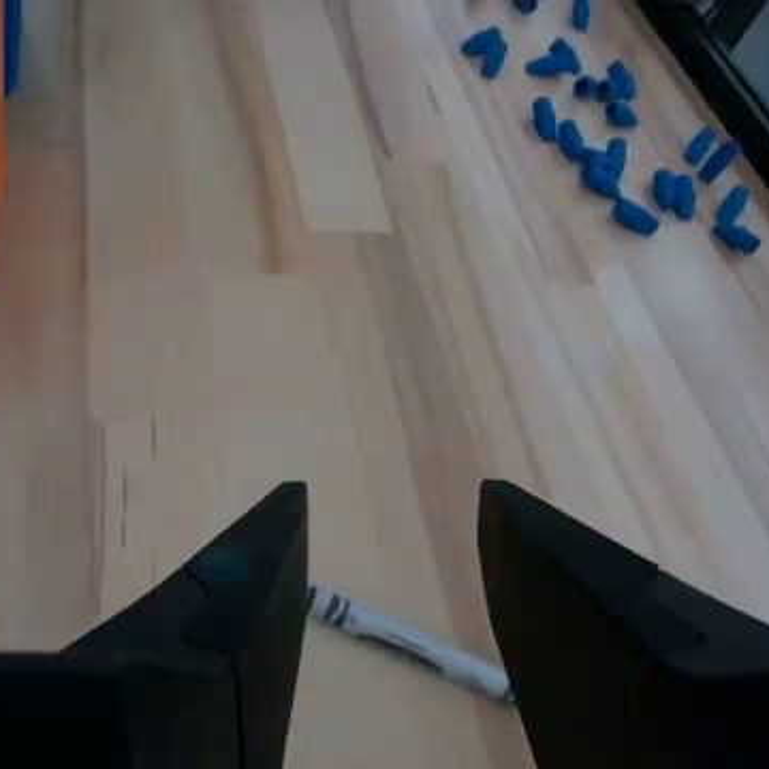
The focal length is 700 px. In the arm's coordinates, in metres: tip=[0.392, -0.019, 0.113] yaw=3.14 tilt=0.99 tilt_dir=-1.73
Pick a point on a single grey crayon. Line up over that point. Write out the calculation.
Single grey crayon: pixel (404, 639)
Where the gripper would land: (268, 676)
Gap right in the image ≈ 0.043 m
Gap up in the image ≈ 0.012 m
Image right, in the arm's axes = (cos(yaw), sin(yaw)) = (cos(3.14), sin(3.14)) = (-1.000, 0.002)
Image up, in the arm's axes = (-sin(yaw), cos(yaw)) = (-0.002, -1.000)
Move = gap right × image right + gap up × image up = 0.043 × (-1.000, 0.002) + 0.012 × (-0.002, -1.000) = (-0.043, -0.012) m
New position = tip + move = (0.392, -0.019) + (-0.043, -0.012) = (0.349, -0.031) m
Distance to move = √((-0.043)² + (-0.012)²) = 0.045 m
Lined up before the move (within 0.02 m)? 0.045 ≥ 0.02, so no
